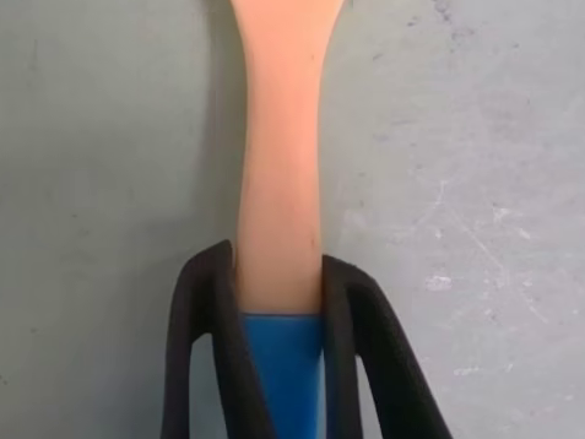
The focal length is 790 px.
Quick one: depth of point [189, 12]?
12.7 cm.
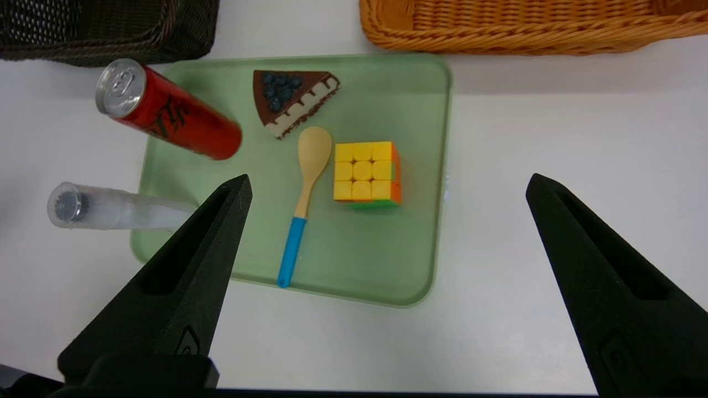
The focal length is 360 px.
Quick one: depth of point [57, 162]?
52.1 cm.
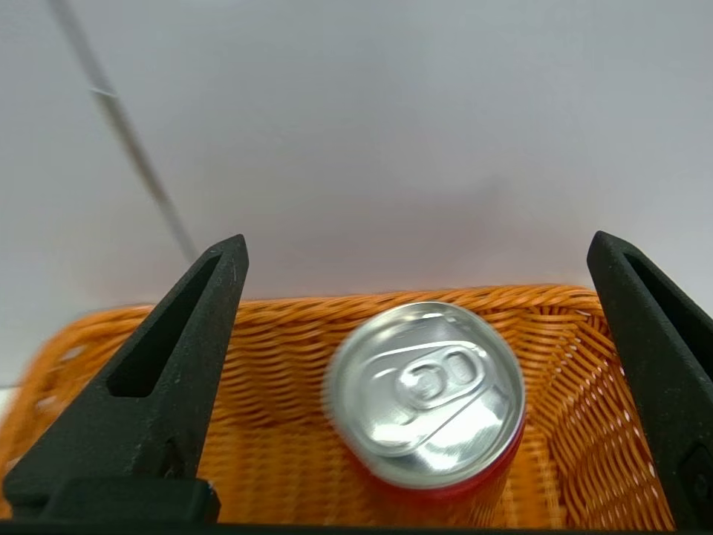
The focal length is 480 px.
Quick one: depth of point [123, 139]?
19.0 cm.
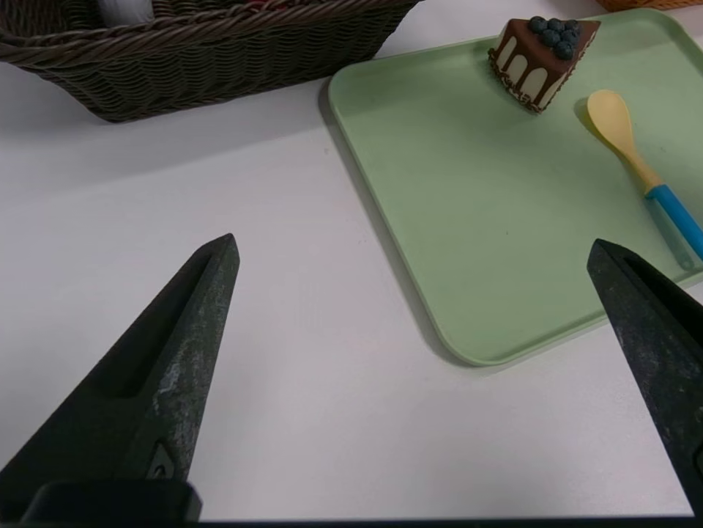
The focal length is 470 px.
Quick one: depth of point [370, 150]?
37.1 cm.
